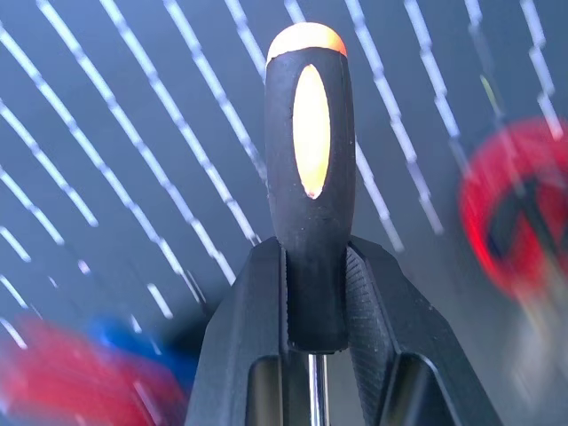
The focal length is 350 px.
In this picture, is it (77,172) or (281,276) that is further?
(77,172)

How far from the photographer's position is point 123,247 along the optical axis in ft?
0.554

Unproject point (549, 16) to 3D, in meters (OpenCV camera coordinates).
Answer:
(0.106, -0.079, 0.138)

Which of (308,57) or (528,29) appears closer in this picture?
(308,57)

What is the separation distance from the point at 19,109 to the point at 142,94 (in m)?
0.055

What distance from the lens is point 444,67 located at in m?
0.142

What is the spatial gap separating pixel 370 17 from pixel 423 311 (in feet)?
0.392

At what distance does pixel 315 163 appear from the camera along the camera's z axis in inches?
3.10

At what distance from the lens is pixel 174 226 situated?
16.5 centimetres

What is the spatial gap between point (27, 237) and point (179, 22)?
124mm

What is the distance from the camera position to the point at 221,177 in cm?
15.7

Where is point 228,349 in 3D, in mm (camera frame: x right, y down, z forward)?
(-9, 23, 59)

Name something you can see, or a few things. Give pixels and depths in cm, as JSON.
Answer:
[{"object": "screwdriver", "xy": [310, 177], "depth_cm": 7.9}]

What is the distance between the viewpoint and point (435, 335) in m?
0.060

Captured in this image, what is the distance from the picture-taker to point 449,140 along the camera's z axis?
152 mm

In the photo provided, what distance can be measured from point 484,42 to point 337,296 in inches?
4.93

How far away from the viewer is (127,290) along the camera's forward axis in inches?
7.01
